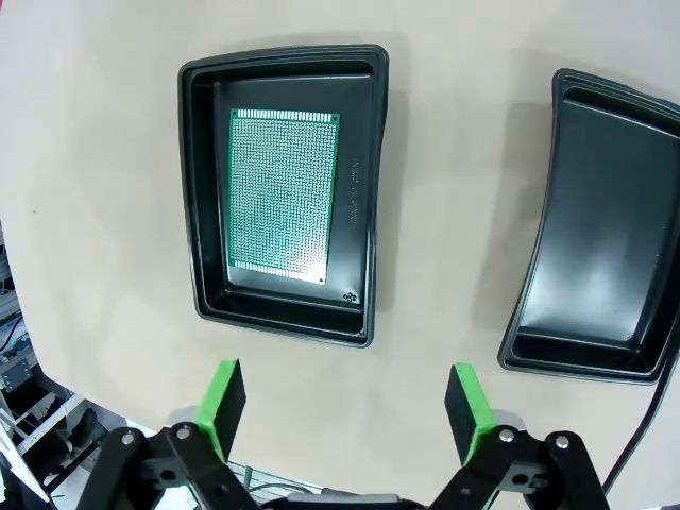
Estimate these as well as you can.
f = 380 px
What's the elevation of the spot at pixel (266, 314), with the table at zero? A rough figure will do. It's 0.02 m up.
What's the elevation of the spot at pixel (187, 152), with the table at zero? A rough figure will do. It's 0.03 m up.
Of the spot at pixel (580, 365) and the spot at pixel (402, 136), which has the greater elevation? The spot at pixel (580, 365) is higher.
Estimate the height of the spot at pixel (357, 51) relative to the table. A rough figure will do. Its height is 0.03 m.
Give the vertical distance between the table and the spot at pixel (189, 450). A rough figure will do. Its height is 0.19 m.
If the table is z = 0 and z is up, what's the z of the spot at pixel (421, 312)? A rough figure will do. It's 0.00 m up.
